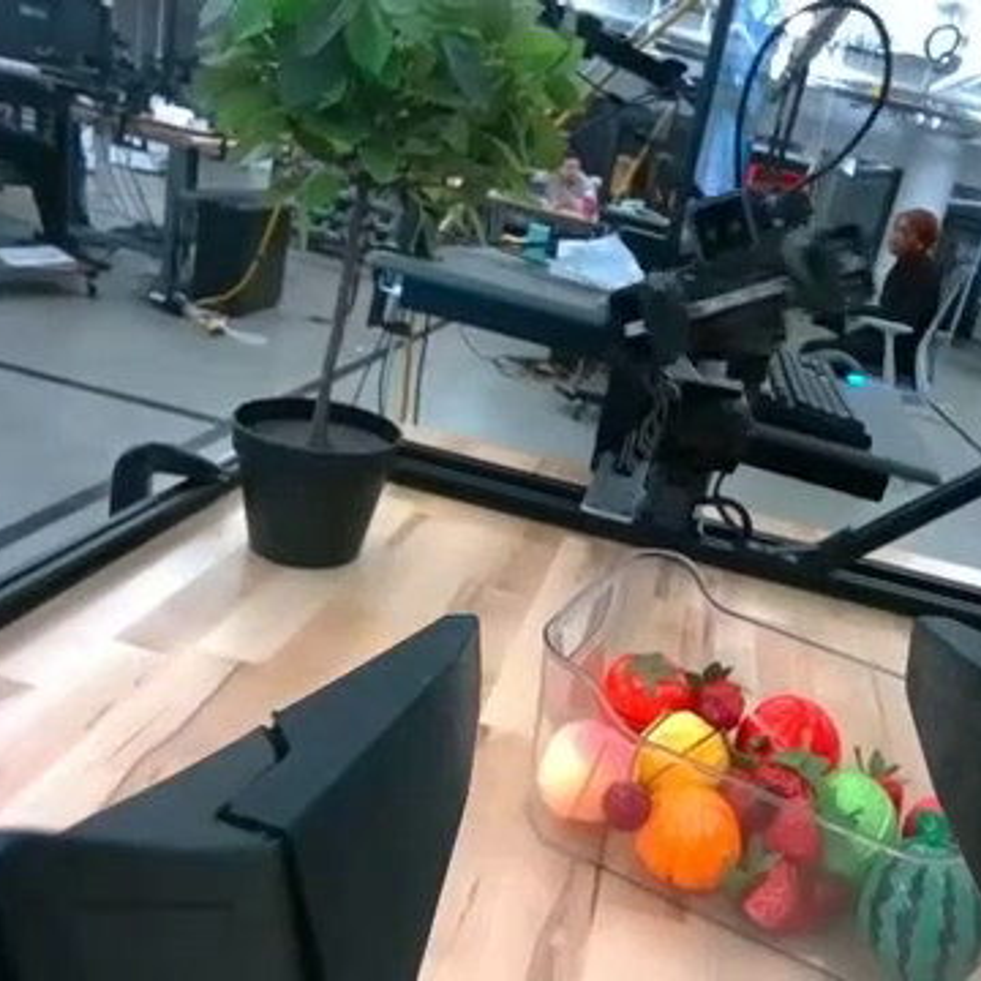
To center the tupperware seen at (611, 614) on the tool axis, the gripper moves 2 centimetres to the left and 20 centimetres down.
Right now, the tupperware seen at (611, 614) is 44 centimetres from the gripper tips.
